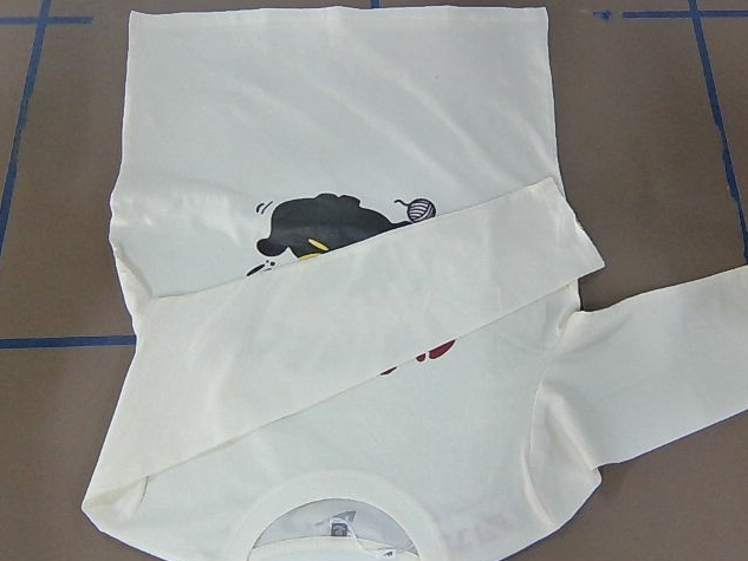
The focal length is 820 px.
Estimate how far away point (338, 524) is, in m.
0.750
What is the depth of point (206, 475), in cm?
76.5
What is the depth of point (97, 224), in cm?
87.3
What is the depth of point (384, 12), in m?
1.000
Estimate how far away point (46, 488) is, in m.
0.756
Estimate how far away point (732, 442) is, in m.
0.807
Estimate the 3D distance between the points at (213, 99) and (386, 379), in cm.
38.3
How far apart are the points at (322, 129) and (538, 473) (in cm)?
43.6
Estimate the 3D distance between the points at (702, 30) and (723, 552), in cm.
61.0
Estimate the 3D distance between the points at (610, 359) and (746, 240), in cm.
21.3
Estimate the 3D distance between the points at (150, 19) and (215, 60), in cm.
9.8
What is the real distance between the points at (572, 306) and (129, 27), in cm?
61.1
